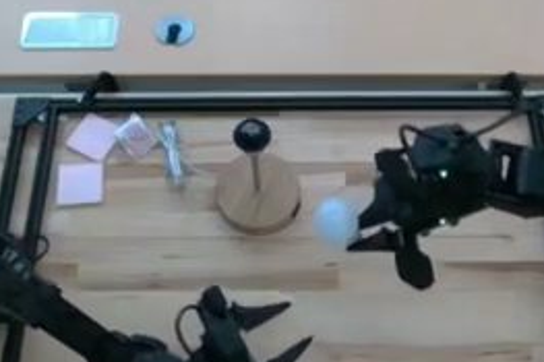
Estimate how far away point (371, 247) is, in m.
0.876
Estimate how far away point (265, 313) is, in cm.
86.7
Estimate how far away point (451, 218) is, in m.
0.815
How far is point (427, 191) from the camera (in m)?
0.820
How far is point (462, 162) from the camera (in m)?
0.738
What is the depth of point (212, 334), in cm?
78.1
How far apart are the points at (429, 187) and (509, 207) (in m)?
0.107
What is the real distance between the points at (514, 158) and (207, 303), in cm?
42.2
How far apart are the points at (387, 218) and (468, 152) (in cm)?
19.1
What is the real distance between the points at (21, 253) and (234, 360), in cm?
27.3
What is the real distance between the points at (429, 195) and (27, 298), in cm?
47.8
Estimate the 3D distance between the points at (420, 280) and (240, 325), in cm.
24.5
